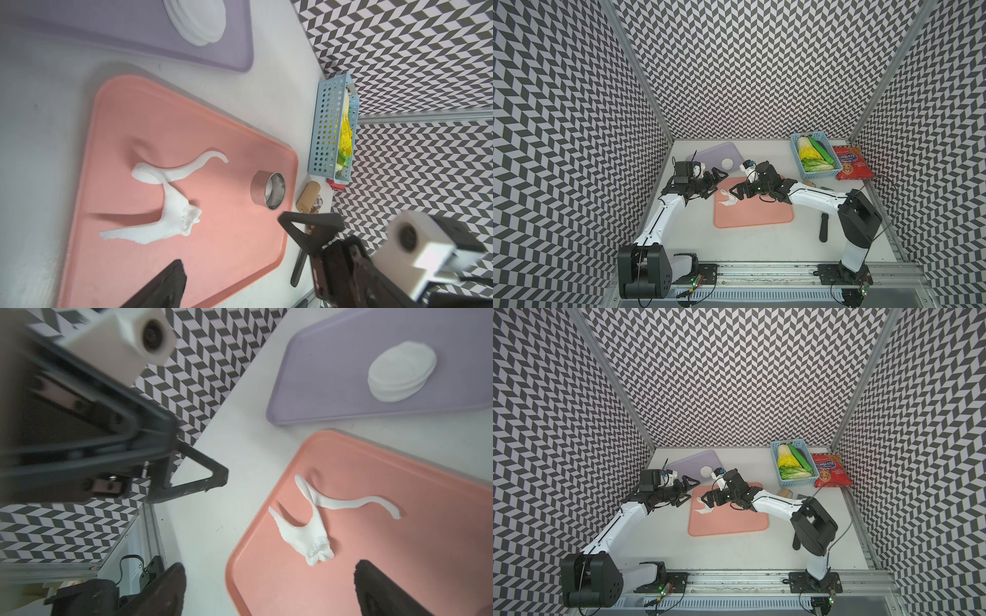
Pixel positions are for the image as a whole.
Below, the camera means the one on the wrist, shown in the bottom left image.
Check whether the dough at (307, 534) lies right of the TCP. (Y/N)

Y

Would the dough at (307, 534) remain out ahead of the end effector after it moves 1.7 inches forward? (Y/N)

Y

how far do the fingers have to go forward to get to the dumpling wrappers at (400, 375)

roughly 6.5 inches

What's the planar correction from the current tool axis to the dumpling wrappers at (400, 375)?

right 6.6 inches / up 3.5 inches

